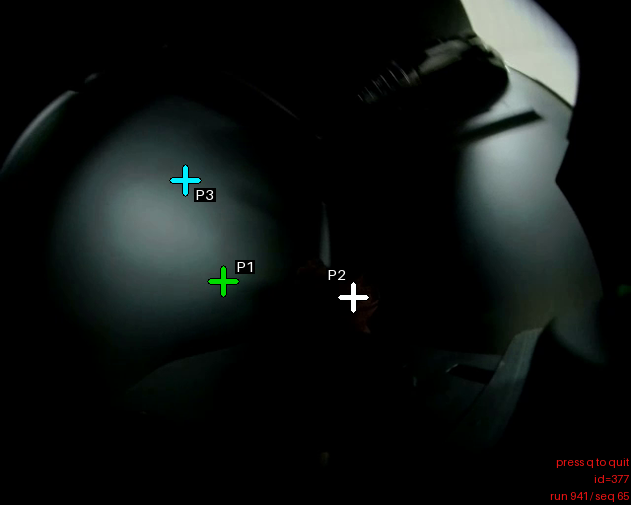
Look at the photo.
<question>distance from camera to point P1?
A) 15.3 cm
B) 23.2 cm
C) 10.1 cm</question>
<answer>C) 10.1 cm</answer>
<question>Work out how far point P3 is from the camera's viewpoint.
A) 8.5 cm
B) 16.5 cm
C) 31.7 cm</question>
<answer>A) 8.5 cm</answer>
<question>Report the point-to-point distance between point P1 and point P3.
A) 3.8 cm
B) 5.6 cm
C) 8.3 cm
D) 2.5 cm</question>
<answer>C) 8.3 cm</answer>
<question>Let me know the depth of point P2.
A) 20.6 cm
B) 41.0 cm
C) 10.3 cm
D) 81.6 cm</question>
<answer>C) 10.3 cm</answer>
